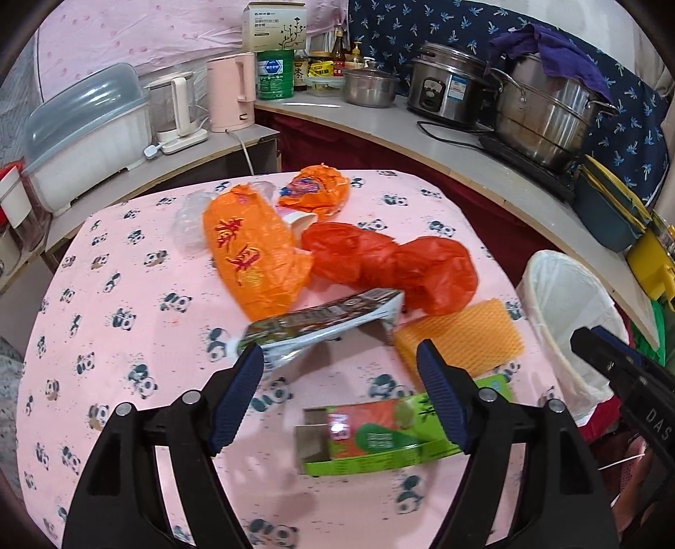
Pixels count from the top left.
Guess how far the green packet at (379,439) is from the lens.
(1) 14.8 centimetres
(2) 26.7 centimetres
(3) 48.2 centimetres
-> 1
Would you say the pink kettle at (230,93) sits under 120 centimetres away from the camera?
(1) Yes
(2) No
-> 1
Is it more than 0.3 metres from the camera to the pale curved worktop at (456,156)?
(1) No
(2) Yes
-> 2
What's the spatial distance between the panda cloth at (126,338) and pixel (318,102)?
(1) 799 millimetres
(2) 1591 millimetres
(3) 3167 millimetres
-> 1
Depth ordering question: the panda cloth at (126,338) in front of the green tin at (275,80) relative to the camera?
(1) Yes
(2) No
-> 1
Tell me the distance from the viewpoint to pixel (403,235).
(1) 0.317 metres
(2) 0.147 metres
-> 1
